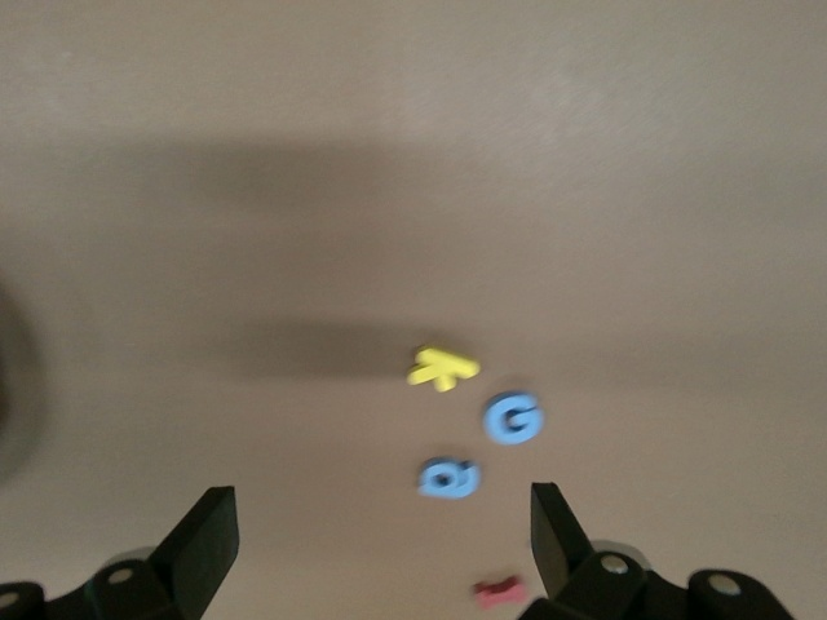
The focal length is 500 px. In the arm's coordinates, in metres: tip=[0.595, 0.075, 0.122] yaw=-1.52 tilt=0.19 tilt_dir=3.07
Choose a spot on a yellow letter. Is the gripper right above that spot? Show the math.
Yellow letter: at (439, 368)
Going straight down, the gripper lands at: (399, 349)
Offset right in the picture ≈ 0.023 m
Offset up in the picture ≈ -0.009 m
Picture right, in the arm's axes = (cos(yaw), sin(yaw)) = (cos(-1.52), sin(-1.52)) = (0.051, -0.999)
Picture up, in the arm's axes = (-sin(yaw), cos(yaw)) = (0.999, 0.051)
Move = offset right × picture right + offset up × picture up = 0.023 × (0.051, -0.999) + (-0.009) × (0.999, 0.051) = (-0.008, -0.023) m
Goal = tip + move = (0.595, 0.075) + (-0.008, -0.023) = (0.587, 0.052) m
Length of the move = √((-0.008)² + (-0.023)²) = 0.024 m
Lined up (within 0.02 m)? 0.024 ≥ 0.02, so no
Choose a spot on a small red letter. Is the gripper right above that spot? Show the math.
Small red letter: at (498, 592)
Going straight down, the gripper lands at: (399, 349)
Offset right in the picture ≈ 0.062 m
Offset up in the picture ≈ -0.176 m
Picture right, in the arm's axes = (cos(yaw), sin(yaw)) = (cos(-1.52), sin(-1.52)) = (0.051, -0.999)
Picture up, in the arm's axes = (-sin(yaw), cos(yaw)) = (0.999, 0.051)
Move = offset right × picture right + offset up × picture up = 0.062 × (0.051, -0.999) + (-0.176) × (0.999, 0.051) = (-0.173, -0.071) m
Goal = tip + move = (0.595, 0.075) + (-0.173, -0.071) = (0.422, 0.004) m
Length of the move = √((-0.173)² + (-0.071)²) = 0.187 m
Lined up (within 0.02 m)? 0.187 ≥ 0.02, so no
